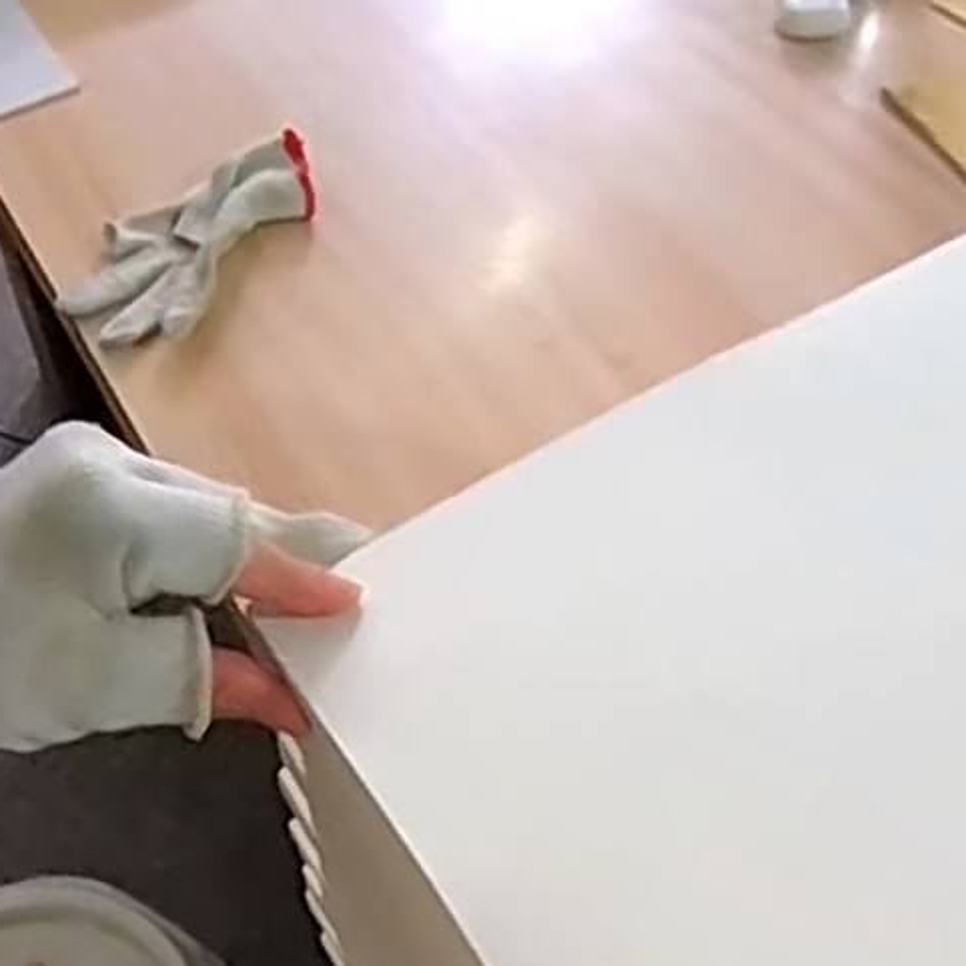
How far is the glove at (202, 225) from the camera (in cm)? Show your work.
Endpoints: (78, 325), (293, 127)
Real span: about 18.3 cm
Span in the image = sqrt((293 - 78)^2 + (325 - 127)^2) = 292 px
Focal length: about 1370 px
Distance = focal length * real span / span in the image = 1370 * 18.3 / 292 = 85.9 cm
